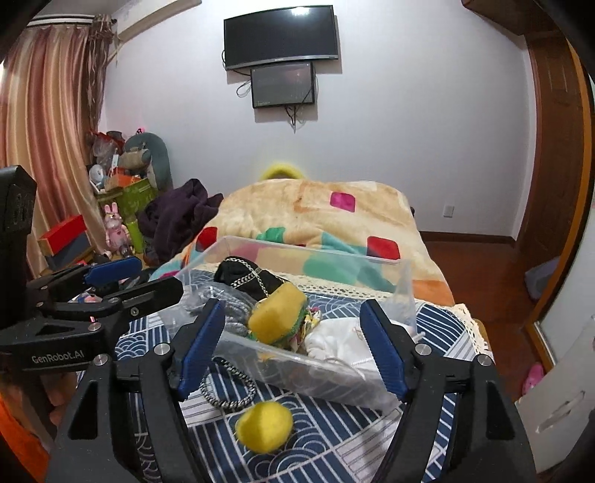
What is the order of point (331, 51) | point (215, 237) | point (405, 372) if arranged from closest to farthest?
1. point (405, 372)
2. point (215, 237)
3. point (331, 51)

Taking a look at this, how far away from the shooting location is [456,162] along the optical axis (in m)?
1.252

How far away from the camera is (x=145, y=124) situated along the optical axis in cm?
140.6

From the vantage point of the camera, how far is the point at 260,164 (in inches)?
59.38

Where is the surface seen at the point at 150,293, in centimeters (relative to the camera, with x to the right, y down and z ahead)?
(-8.1, 2.7, 11.4)

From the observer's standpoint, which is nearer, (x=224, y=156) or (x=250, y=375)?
(x=250, y=375)

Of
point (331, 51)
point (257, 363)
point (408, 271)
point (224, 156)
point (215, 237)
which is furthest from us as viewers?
point (224, 156)

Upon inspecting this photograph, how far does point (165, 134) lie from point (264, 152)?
2.735 ft

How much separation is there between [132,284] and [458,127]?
200.7 centimetres

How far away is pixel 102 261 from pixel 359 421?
0.893 meters

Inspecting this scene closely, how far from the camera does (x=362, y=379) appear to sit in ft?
0.470

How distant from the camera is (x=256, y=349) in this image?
0.161 meters

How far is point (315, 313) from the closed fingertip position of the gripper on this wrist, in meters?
0.096

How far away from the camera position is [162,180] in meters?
1.487

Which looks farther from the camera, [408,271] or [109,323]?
[408,271]

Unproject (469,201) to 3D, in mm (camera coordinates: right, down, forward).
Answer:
(1395, -354, 1370)

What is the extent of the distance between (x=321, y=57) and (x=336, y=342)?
148.9cm

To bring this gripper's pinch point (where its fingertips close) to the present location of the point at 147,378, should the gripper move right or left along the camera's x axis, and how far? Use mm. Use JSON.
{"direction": "left", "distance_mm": 47}

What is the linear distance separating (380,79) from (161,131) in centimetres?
162.1

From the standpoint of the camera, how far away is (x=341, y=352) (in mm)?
167

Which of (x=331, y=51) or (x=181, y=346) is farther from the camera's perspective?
(x=331, y=51)

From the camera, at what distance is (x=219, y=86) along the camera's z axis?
48.75 inches

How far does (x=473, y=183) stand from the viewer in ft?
4.242

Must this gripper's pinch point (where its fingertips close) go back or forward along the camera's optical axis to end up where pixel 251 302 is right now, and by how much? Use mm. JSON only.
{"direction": "forward", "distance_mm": 93}

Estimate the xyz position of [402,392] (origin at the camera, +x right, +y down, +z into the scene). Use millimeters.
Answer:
(39, 51, 62)

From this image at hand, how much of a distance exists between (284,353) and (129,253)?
1.014m

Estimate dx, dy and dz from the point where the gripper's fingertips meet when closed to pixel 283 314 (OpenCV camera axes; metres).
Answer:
(-0.007, 0.014, 0.037)
